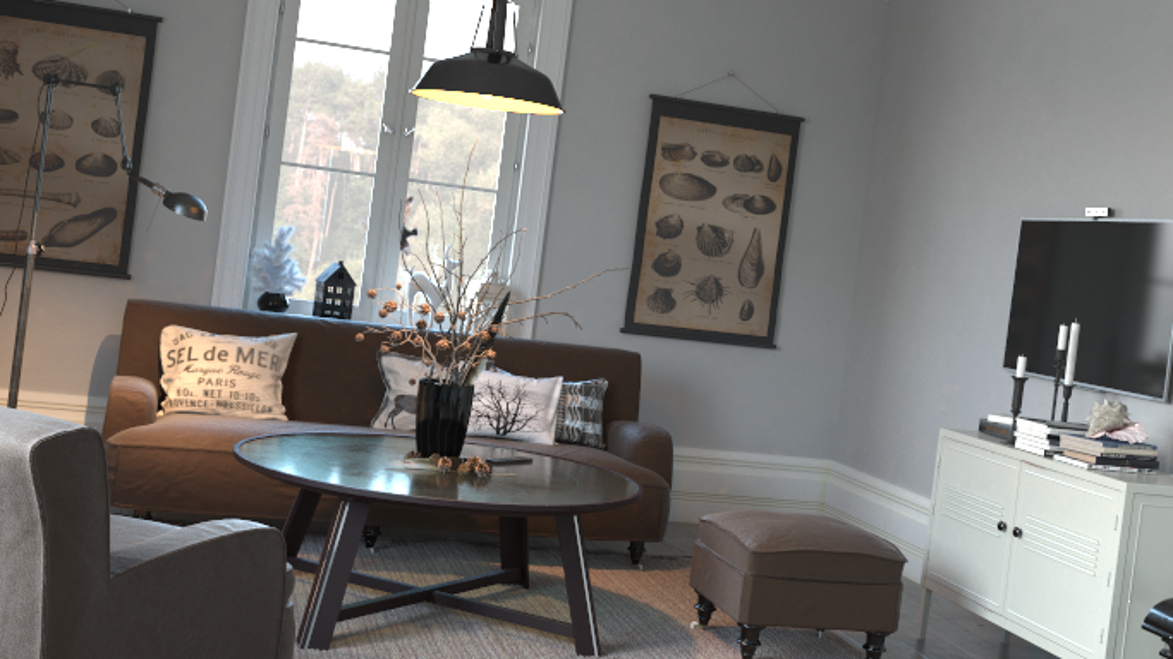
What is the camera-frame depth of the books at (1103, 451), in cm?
476.4
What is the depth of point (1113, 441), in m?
4.75
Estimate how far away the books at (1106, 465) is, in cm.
477.1
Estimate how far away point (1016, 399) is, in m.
5.13
